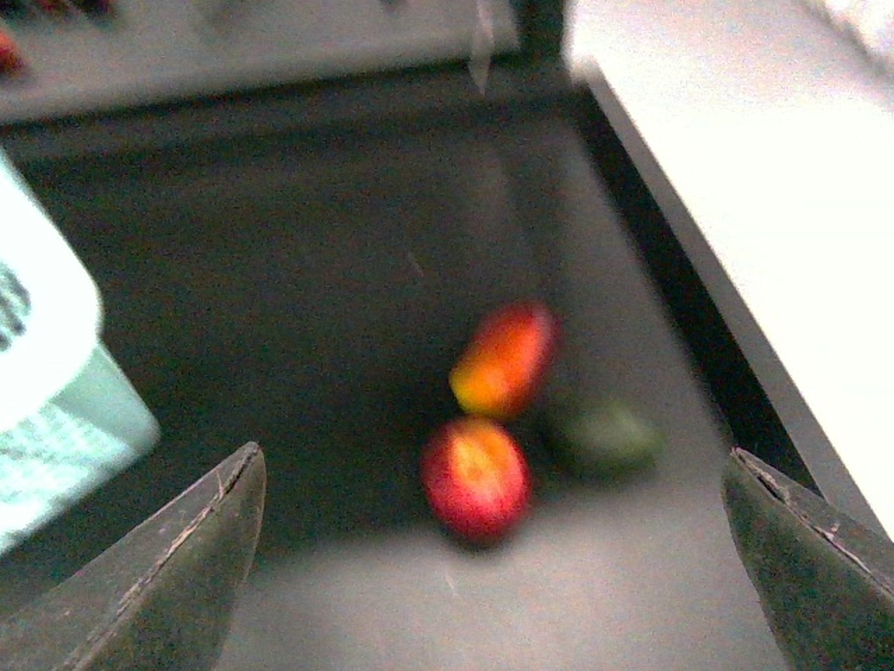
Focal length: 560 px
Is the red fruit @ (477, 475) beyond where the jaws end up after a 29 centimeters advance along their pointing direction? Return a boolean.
False

